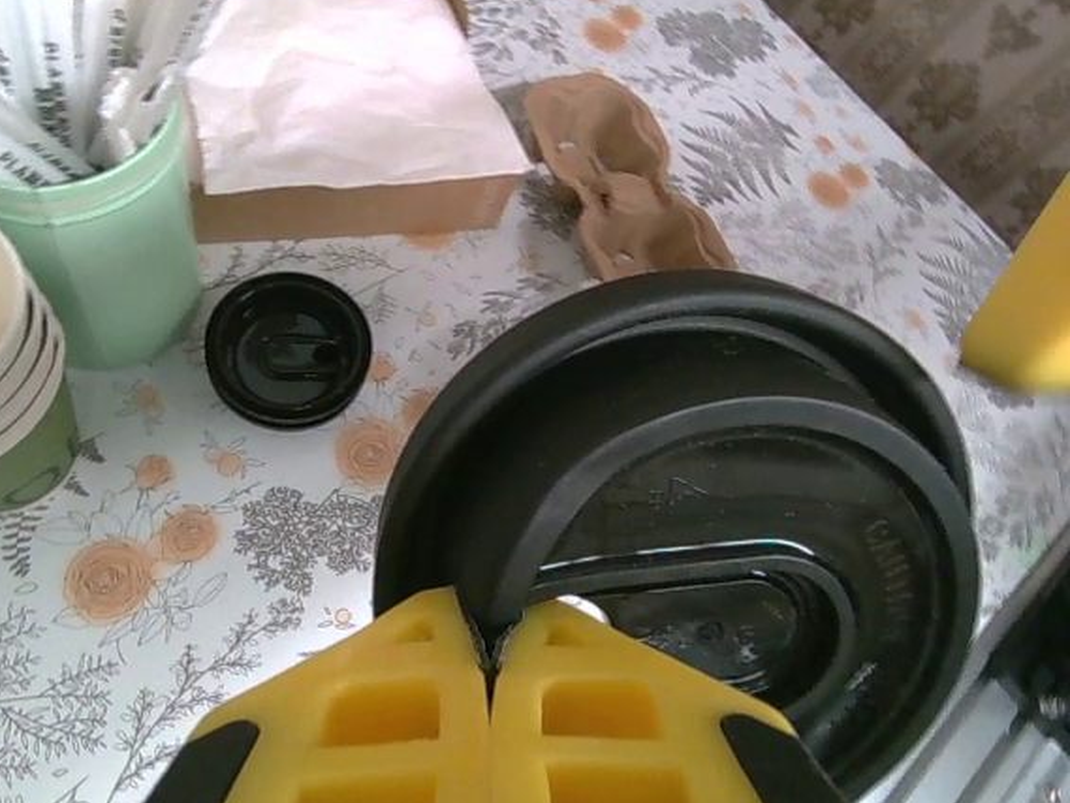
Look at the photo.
Sweeping across the picture rightward, which of the black lid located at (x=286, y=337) or the lidless green cup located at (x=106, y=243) gets touched last?
The black lid
Put a dot at the midpoint of the lidless green cup and the black lid: is the black lid to the dot's right or left?
Right
